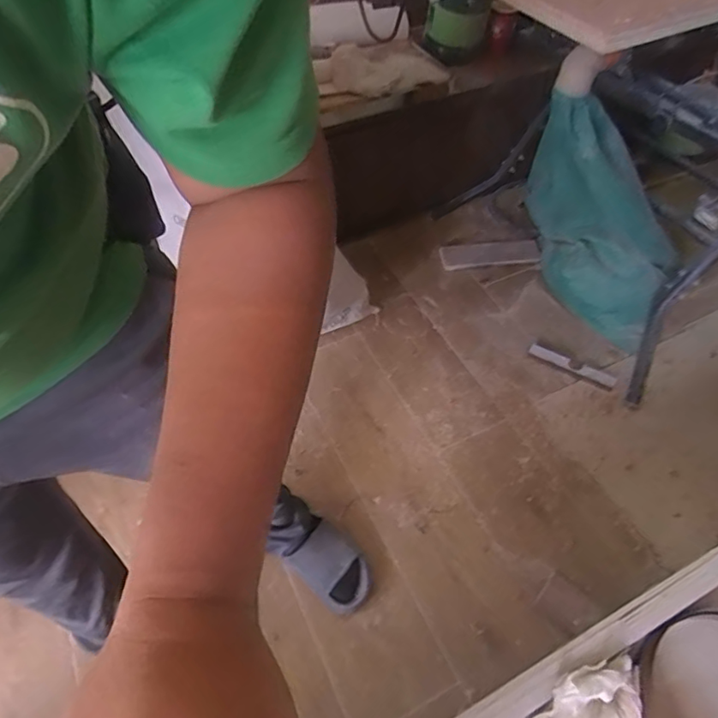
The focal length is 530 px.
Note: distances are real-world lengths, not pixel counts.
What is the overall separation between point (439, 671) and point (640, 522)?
559 mm

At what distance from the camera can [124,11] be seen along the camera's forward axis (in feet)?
0.62

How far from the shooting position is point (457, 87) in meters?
1.41

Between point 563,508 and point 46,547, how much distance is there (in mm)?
927

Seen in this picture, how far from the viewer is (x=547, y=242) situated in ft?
4.76

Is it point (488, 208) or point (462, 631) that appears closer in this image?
point (462, 631)

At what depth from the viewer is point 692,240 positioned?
1.21 m

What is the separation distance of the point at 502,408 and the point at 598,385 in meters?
0.23

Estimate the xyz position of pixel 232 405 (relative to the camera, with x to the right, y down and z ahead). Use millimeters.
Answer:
(-59, 22, 250)

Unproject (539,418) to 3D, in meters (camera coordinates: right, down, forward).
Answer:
(0.420, 0.139, 1.240)

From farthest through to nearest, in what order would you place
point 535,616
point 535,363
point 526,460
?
point 535,363 > point 526,460 > point 535,616

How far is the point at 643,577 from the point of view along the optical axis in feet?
3.30

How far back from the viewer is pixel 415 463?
3.867ft

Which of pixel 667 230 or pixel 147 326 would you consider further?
pixel 667 230

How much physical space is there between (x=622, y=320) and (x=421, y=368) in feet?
1.69

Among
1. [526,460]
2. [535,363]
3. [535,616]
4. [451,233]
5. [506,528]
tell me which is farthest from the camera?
[451,233]

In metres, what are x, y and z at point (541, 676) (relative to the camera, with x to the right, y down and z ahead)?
(0.204, 0.355, 0.596)

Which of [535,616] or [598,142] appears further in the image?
[598,142]

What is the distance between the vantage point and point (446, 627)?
3.208ft

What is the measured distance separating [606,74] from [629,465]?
0.85 meters

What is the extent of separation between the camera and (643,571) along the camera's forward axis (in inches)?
39.95

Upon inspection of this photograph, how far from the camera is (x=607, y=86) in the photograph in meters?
1.14

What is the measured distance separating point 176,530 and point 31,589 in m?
0.65
